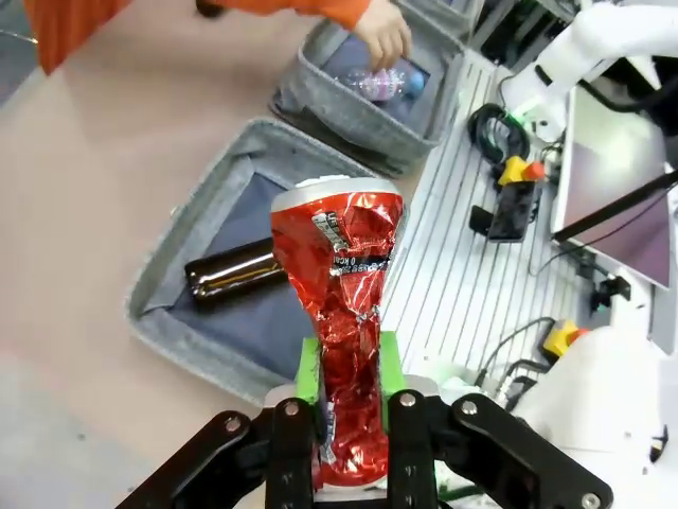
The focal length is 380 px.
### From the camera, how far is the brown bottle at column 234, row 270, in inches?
15.4 in

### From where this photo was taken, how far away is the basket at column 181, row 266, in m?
0.413 m

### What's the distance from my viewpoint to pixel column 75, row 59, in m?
0.442 m

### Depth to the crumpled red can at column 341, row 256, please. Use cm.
13.0 cm

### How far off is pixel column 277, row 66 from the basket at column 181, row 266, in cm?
34.3 cm

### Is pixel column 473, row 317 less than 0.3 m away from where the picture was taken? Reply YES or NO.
NO

